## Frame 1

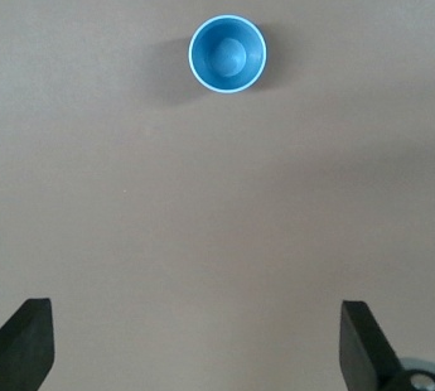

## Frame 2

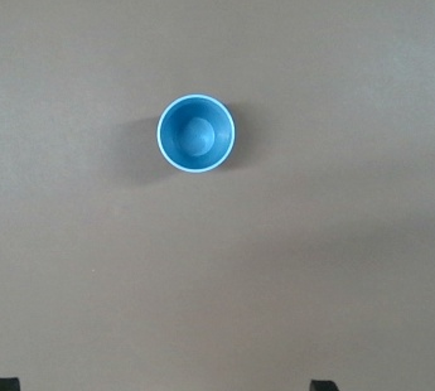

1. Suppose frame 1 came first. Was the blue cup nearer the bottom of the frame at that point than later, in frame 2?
no
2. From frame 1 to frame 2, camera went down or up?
up
